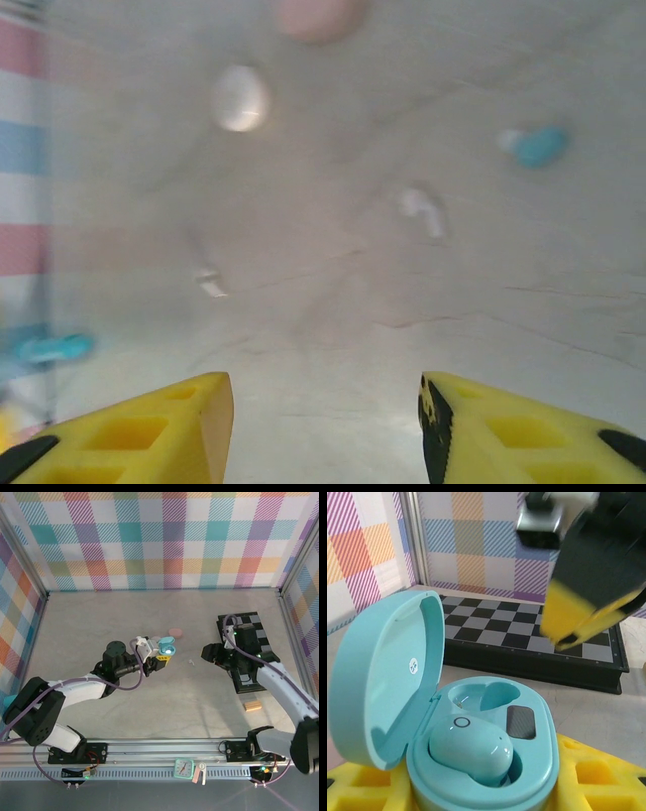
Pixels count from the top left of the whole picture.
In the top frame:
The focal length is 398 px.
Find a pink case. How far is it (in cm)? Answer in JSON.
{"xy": [318, 16], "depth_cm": 24.0}
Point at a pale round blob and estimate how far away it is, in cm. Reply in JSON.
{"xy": [241, 97], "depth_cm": 29.6}
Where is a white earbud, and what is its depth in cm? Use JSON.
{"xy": [424, 211], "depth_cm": 22.3}
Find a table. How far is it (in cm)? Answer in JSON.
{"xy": [334, 332], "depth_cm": 26.8}
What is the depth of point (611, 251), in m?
0.170
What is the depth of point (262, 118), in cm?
31.0
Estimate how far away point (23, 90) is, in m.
0.691
